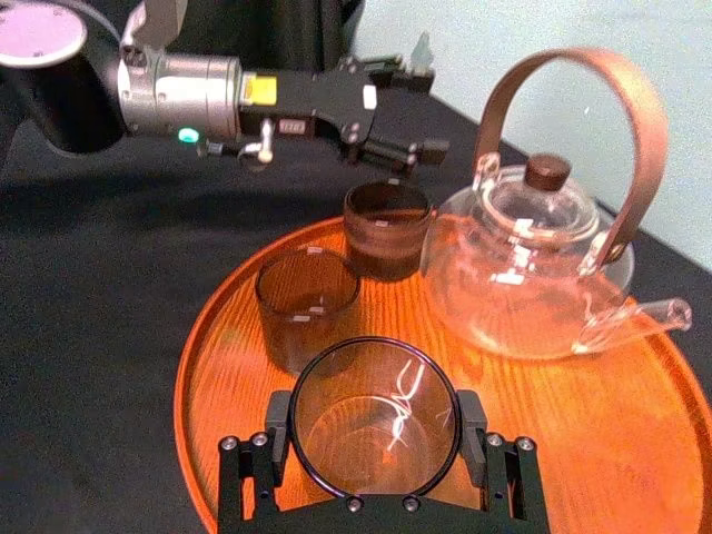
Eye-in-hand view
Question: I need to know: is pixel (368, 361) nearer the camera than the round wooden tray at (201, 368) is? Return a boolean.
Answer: true

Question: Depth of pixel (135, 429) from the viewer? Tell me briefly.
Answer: The camera is 10.5in from pixel (135, 429).

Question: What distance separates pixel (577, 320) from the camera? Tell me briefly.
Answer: I'd estimate 10.7in.

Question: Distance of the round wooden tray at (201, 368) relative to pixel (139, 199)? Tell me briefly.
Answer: Looks like 10.2in.

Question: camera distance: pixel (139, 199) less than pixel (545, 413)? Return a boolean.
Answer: false

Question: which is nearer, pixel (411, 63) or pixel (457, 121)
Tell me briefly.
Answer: The nearer one is pixel (457, 121).

